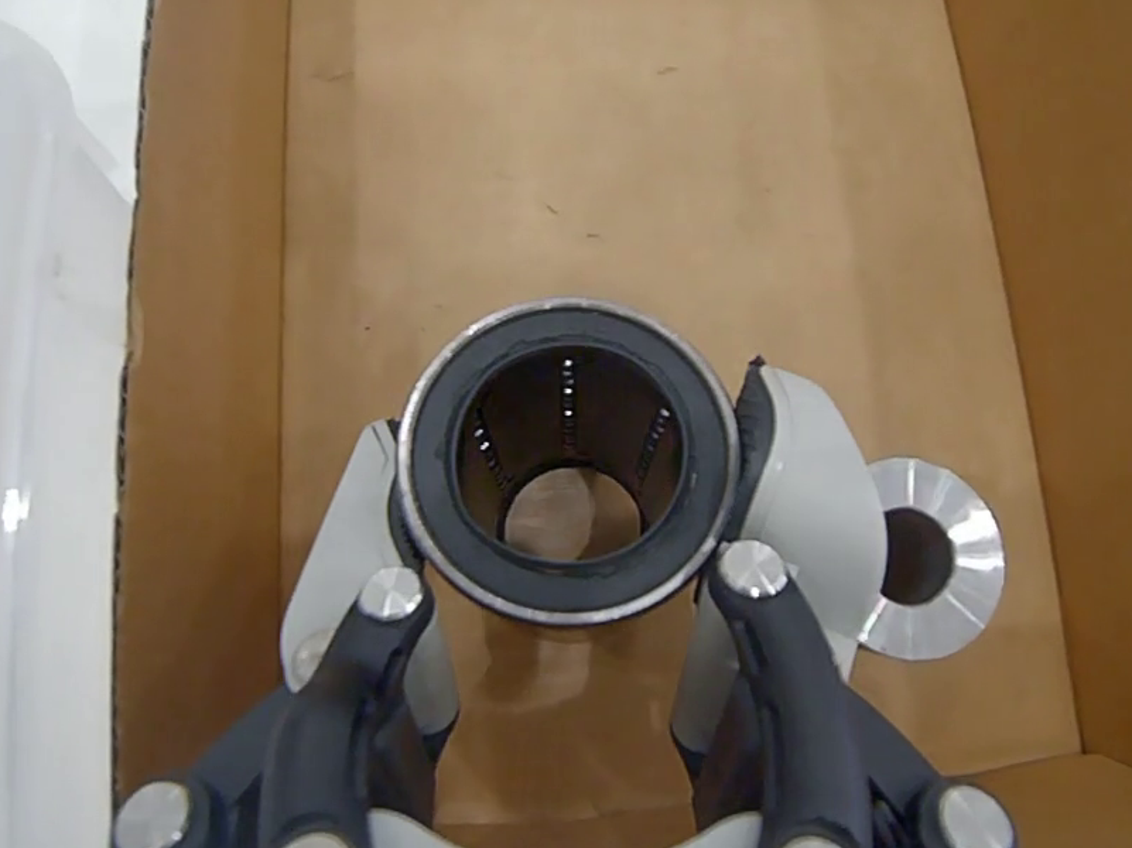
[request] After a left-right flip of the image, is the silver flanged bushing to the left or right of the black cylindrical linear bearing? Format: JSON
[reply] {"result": "left"}
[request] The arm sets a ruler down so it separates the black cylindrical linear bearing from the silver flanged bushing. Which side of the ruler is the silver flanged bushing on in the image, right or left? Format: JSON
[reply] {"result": "right"}
